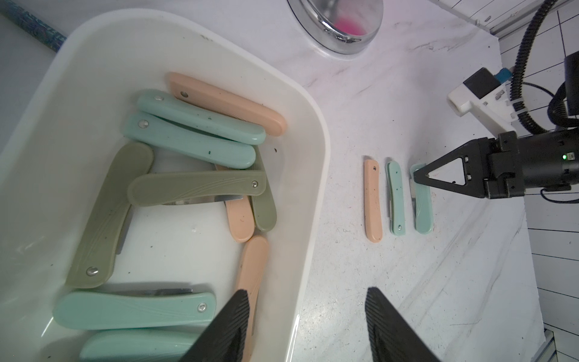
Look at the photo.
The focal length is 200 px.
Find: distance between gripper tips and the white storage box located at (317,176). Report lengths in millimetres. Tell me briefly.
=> The white storage box located at (317,176) lies roughly 89 mm from the fingertips.
